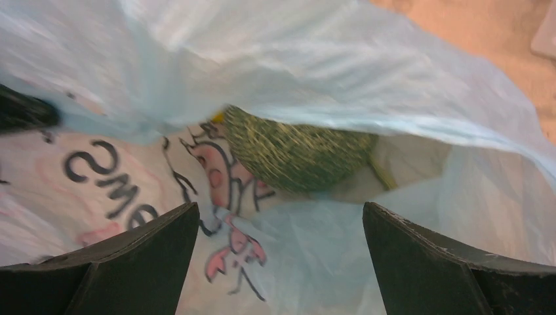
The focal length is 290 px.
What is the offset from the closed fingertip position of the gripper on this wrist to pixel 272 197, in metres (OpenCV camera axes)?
(-0.008, 0.008, 0.122)

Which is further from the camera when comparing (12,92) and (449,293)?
(12,92)

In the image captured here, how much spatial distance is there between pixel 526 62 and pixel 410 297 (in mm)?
260

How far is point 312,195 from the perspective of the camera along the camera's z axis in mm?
259

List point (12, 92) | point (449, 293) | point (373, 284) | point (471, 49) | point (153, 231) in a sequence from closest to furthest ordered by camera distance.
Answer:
point (449, 293)
point (153, 231)
point (12, 92)
point (373, 284)
point (471, 49)

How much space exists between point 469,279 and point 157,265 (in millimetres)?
93

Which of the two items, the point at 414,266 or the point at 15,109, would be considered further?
the point at 15,109

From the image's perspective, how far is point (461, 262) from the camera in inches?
2.79

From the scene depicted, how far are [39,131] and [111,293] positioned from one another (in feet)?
0.479

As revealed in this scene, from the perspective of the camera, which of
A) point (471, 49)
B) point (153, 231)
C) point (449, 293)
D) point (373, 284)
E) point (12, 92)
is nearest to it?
point (449, 293)

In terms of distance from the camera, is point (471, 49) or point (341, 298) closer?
point (341, 298)

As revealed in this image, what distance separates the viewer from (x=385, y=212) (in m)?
0.123

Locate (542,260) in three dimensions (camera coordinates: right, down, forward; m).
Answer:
(0.177, 0.068, 0.192)

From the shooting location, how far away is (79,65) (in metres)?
0.143

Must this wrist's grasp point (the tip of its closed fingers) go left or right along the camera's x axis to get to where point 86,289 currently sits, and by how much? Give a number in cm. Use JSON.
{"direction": "left", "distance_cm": 4.2}

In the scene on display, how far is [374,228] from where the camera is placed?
5.10 inches

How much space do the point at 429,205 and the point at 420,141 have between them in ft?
0.187

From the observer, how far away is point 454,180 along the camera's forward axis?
22.7cm

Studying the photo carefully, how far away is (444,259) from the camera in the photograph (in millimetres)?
75

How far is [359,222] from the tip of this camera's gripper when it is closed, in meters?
0.113

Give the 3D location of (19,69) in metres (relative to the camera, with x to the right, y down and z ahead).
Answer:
(-0.130, -0.045, 0.138)

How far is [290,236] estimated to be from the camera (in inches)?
9.71

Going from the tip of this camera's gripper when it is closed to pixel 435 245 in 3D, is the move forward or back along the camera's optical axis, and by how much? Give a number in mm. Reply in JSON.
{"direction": "back", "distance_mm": 61}

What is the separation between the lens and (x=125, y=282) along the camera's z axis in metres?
0.078

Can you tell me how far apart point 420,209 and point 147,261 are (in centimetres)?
20.6

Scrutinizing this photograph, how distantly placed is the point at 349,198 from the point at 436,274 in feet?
0.559

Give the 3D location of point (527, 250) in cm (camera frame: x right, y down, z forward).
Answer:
(17.1, 6.2, 19.7)
